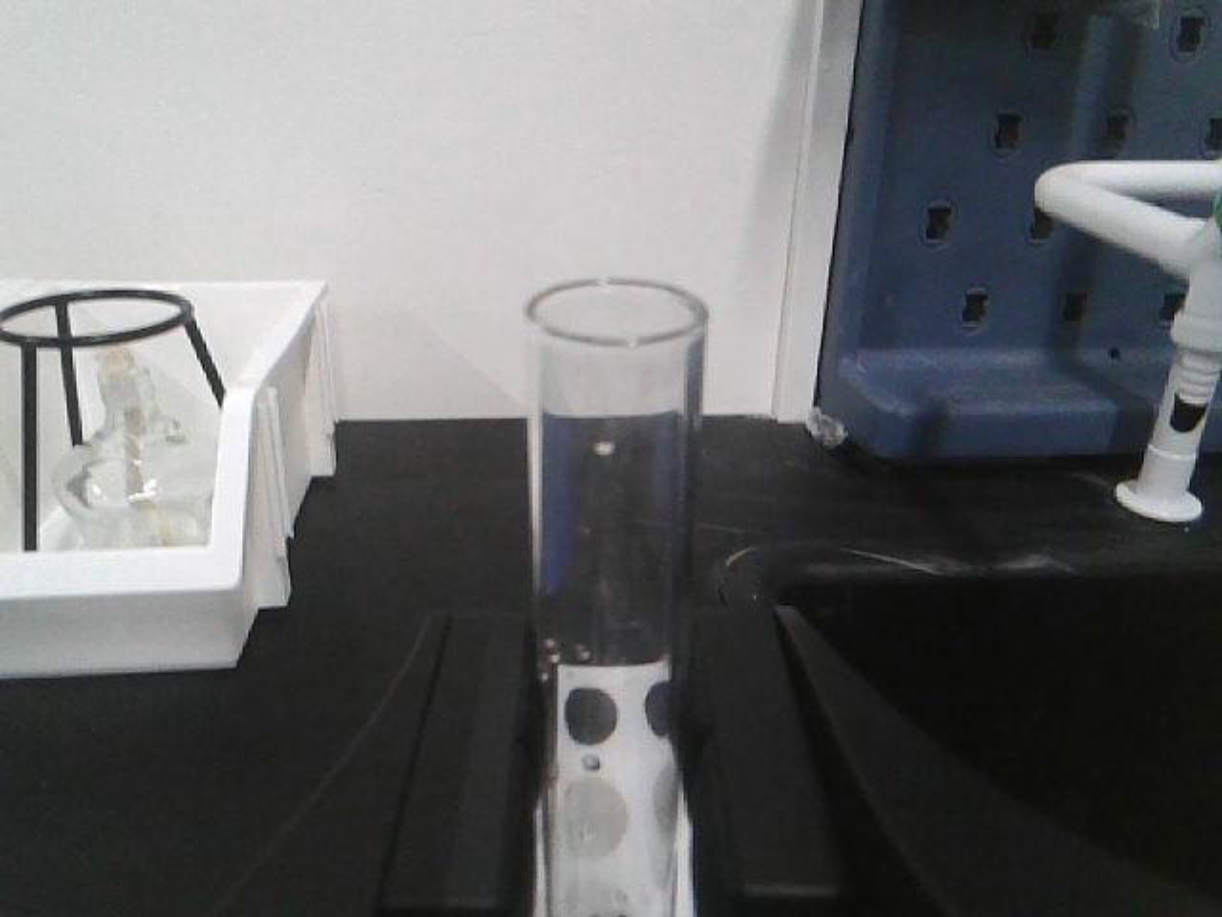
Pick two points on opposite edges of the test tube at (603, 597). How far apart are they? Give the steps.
True span: about 1.7 cm
Endpoints: (535, 597), (686, 597)
Span in the image = 686 - 535 = 151 px
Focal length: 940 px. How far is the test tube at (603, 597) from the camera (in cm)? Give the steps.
Distance = focal length * true span / span in the image = 940 * 1.7 / 151 = 10.6 cm
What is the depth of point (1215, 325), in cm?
33.2
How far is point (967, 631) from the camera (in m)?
0.50
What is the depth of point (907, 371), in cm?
61.5
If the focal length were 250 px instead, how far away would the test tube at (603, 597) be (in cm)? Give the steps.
Distance = focal length * true span / span in the image = 250 * 1.7 / 151 = 2.8 cm
